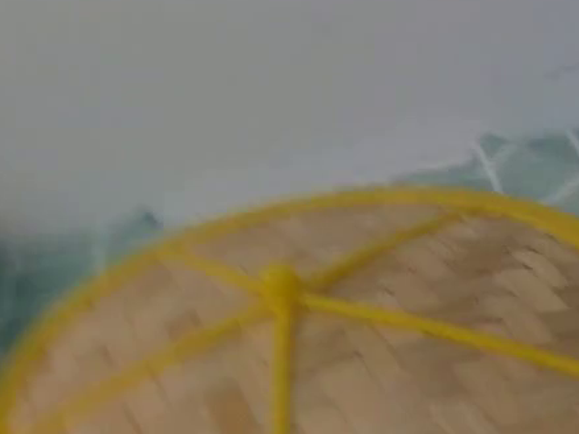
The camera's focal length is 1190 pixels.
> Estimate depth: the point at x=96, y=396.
42.4 cm
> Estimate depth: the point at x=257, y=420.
38.4 cm
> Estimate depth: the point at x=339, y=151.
59.4 cm
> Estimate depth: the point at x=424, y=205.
49.6 cm
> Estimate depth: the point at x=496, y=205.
48.8 cm
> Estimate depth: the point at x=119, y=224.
60.6 cm
